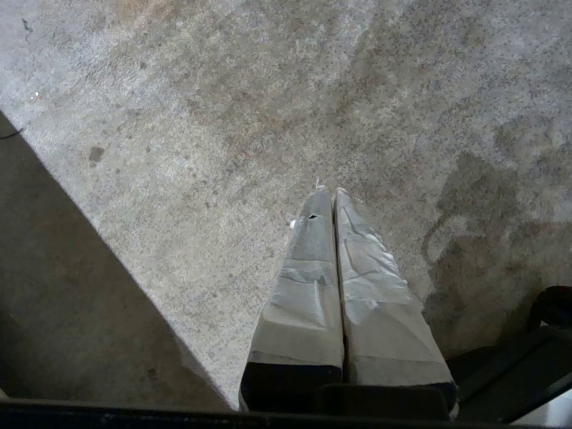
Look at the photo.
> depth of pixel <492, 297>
~525 millimetres
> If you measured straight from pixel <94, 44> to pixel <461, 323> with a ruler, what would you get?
~631 millimetres
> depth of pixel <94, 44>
~520 millimetres
